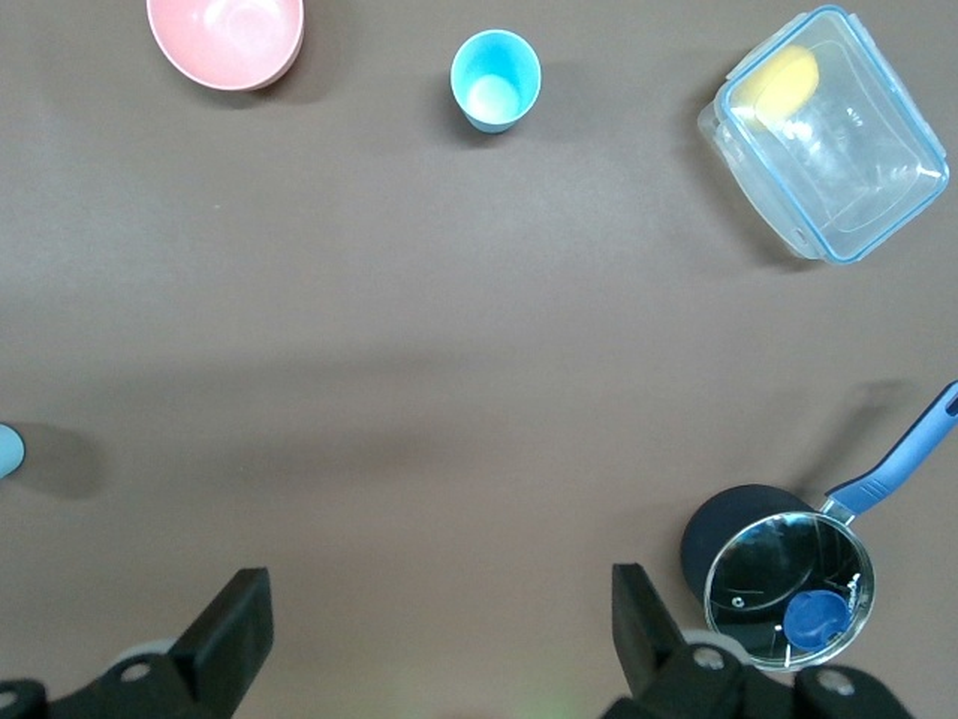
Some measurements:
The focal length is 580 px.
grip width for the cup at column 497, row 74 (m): 0.082
